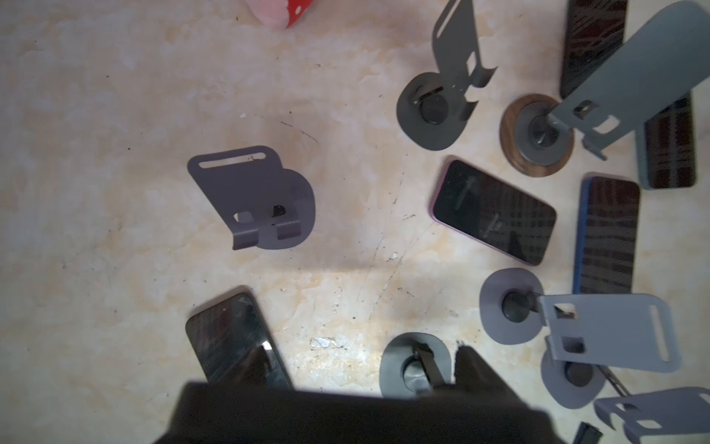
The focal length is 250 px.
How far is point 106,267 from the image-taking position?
257 mm

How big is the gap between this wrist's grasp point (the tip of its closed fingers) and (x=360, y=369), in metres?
0.21

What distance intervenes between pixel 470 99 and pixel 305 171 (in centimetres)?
21.2

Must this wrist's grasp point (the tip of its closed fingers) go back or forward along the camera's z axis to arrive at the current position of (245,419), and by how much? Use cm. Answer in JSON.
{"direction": "back", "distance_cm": 3.2}

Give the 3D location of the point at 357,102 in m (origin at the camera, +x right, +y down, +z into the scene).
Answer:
(-0.002, -0.126, 0.287)

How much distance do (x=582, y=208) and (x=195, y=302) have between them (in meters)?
0.46

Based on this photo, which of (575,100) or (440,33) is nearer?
(440,33)

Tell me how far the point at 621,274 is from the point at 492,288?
16.2 cm

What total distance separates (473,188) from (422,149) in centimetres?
7.1

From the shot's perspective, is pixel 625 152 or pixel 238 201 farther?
pixel 625 152

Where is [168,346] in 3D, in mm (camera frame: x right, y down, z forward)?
(-200, 124, 260)

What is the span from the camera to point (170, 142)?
0.877ft

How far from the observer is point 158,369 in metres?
0.26

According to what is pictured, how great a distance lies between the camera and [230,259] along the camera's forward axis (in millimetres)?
269

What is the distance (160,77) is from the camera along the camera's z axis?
269 millimetres

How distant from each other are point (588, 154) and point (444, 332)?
10.81 inches

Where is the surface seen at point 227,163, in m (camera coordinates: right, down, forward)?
(-0.092, -0.037, 0.174)

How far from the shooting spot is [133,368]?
10.09 inches

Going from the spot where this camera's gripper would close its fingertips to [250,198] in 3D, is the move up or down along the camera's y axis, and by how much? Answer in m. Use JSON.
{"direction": "up", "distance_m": 0.066}

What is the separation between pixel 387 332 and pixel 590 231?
0.27 metres

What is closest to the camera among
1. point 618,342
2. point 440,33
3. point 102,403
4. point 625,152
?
point 440,33

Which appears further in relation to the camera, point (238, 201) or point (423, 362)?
point (423, 362)

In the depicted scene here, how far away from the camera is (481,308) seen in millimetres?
292

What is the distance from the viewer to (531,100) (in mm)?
299

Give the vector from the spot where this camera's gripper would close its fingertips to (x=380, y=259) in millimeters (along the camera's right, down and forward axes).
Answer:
(24, -9, 190)

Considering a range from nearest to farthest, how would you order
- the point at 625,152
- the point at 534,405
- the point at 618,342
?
the point at 618,342 → the point at 534,405 → the point at 625,152

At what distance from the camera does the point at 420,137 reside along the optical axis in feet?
0.96
